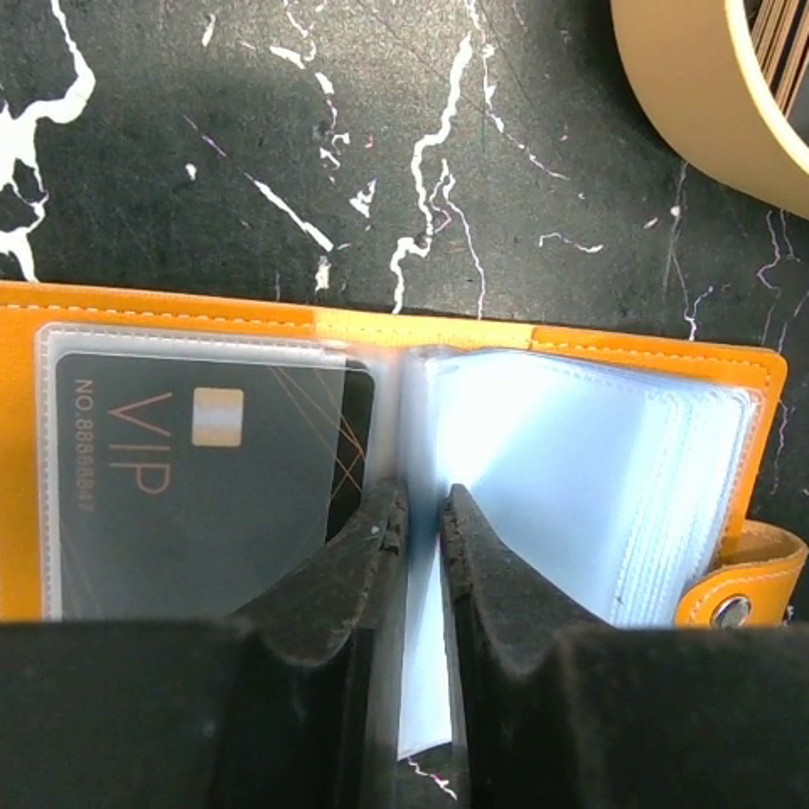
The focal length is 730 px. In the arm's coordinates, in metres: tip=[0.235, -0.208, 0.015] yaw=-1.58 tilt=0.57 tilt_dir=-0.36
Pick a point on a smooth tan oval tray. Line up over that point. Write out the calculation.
Smooth tan oval tray: pixel (744, 118)
Spot straight below the gripper: (418, 490)
Offset right in the picture ≈ 0.036 m
Offset up in the picture ≈ 0.072 m
Picture right, in the arm's axes = (cos(yaw), sin(yaw)) = (cos(-1.58), sin(-1.58)) = (-0.009, -1.000)
Picture up, in the arm's axes = (-sin(yaw), cos(yaw)) = (1.000, -0.009)
Move = offset right × picture right + offset up × picture up = 0.036 × (-0.009, -1.000) + 0.072 × (1.000, -0.009) = (0.072, -0.037) m
New position = tip + move = (0.235, -0.208) + (0.072, -0.037) = (0.307, -0.245) m
Distance to move = √(0.072² + (-0.037)²) = 0.081 m
Lined up before moving (within 0.02 m)? 0.081 ≥ 0.02, so no
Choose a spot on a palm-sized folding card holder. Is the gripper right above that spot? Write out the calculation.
Palm-sized folding card holder: pixel (407, 405)
Spot straight below the gripper: (418, 490)
Offset right in the picture ≈ -0.004 m
Offset up in the picture ≈ 0.023 m
Picture right, in the arm's axes = (cos(yaw), sin(yaw)) = (cos(-1.58), sin(-1.58)) = (-0.009, -1.000)
Picture up, in the arm's axes = (-sin(yaw), cos(yaw)) = (1.000, -0.009)
Move = offset right × picture right + offset up × picture up = -0.004 × (-0.009, -1.000) + 0.023 × (1.000, -0.009) = (0.023, 0.004) m
New position = tip + move = (0.235, -0.208) + (0.023, 0.004) = (0.258, -0.204) m
Distance to move = √(0.023² + 0.004²) = 0.023 m
Lined up (within 0.02 m)? 0.023 ≥ 0.02, so no
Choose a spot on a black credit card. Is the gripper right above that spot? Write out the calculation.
Black credit card: pixel (187, 491)
Spot straight below the gripper: (418, 490)
Offset right in the picture ≈ -0.044 m
Offset up in the picture ≈ 0.010 m
Picture right, in the arm's axes = (cos(yaw), sin(yaw)) = (cos(-1.58), sin(-1.58)) = (-0.009, -1.000)
Picture up, in the arm's axes = (-sin(yaw), cos(yaw)) = (1.000, -0.009)
Move = offset right × picture right + offset up × picture up = -0.044 × (-0.009, -1.000) + 0.010 × (1.000, -0.009) = (0.010, 0.044) m
New position = tip + move = (0.235, -0.208) + (0.010, 0.044) = (0.245, -0.164) m
Distance to move = √(0.010² + 0.044²) = 0.045 m
Lined up (within 0.02 m)? 0.045 ≥ 0.02, so no
